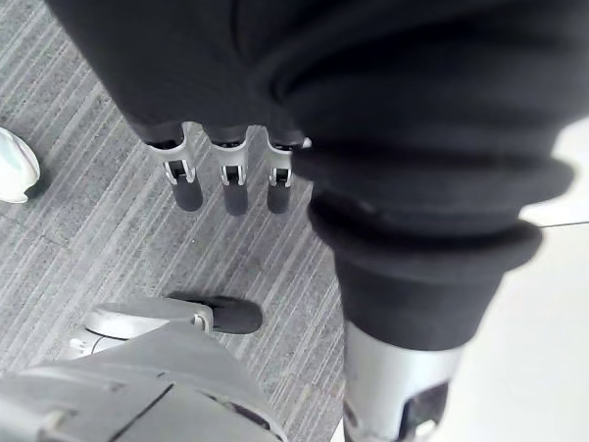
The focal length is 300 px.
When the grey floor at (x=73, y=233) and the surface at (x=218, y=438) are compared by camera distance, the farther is the grey floor at (x=73, y=233).
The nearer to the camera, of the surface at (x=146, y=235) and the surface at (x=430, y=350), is the surface at (x=430, y=350).
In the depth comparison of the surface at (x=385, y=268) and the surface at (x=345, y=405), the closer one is the surface at (x=385, y=268).
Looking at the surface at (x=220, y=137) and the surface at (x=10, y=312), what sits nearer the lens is the surface at (x=220, y=137).
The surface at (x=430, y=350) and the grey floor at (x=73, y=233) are 62.9 centimetres apart.
